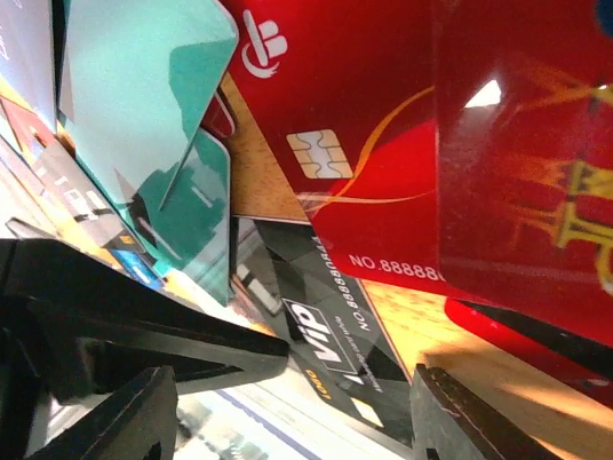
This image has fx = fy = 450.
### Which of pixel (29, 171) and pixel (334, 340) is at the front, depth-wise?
pixel (334, 340)

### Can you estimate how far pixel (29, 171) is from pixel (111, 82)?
18.5 centimeters

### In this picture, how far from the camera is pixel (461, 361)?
8.5 centimeters

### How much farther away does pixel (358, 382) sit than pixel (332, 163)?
5.6 centimeters

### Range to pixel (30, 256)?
10.9 centimeters

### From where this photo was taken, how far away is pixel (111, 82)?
10.0 centimeters

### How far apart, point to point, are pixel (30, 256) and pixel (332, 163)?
8.4 centimeters

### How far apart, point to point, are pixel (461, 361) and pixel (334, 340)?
3.9 centimeters

